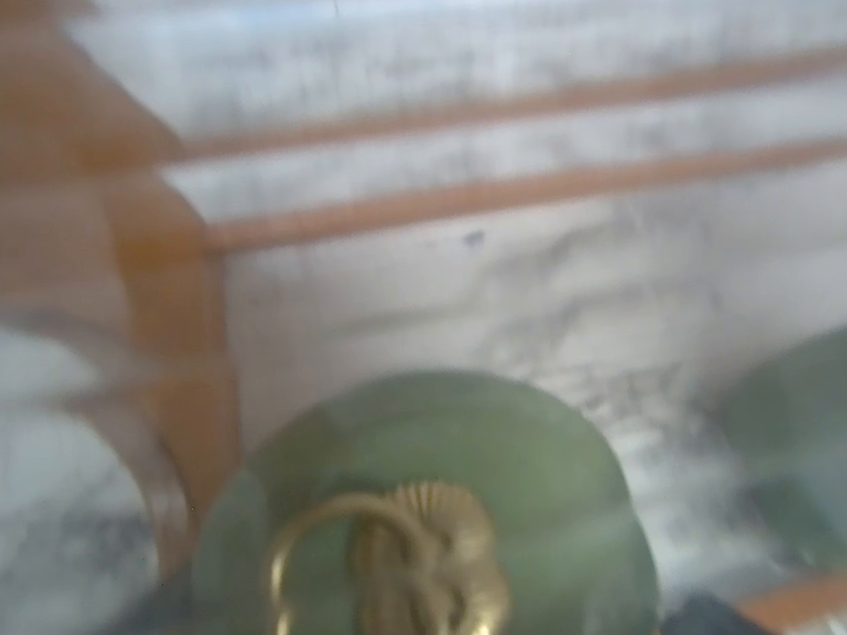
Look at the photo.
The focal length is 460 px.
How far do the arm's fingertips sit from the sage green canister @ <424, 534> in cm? 3.5 cm
